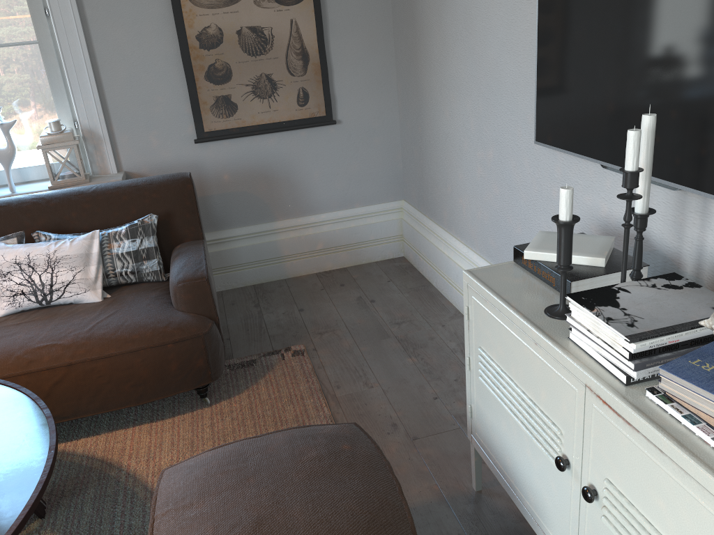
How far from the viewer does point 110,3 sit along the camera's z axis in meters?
3.05

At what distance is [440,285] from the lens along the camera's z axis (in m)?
3.34

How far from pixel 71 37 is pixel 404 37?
1.68m

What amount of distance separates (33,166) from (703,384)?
326 centimetres

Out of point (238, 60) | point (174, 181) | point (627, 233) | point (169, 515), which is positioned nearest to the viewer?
point (627, 233)

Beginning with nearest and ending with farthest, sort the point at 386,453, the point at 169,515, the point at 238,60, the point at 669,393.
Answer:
the point at 669,393
the point at 169,515
the point at 386,453
the point at 238,60

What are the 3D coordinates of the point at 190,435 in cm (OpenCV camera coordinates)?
(-64, 66, 236)

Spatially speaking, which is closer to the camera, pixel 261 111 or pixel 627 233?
pixel 627 233

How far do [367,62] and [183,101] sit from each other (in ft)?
3.39

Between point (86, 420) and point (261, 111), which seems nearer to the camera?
point (86, 420)

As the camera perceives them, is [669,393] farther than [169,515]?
No

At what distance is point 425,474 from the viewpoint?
2061 millimetres

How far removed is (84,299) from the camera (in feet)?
8.34

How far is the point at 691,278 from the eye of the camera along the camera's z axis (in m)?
1.60

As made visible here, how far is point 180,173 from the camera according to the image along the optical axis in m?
2.93

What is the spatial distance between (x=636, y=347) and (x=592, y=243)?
21.9 inches

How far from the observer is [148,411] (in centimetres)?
254

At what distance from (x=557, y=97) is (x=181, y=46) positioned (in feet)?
6.66

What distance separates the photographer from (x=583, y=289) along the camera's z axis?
1.48 metres

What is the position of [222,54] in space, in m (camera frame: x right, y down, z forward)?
(-0.70, -1.09, 3.22)

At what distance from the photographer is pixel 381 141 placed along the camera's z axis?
3.65 metres

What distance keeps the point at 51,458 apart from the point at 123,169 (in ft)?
6.91

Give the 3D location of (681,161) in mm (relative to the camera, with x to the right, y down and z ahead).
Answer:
(788, -248, 1502)
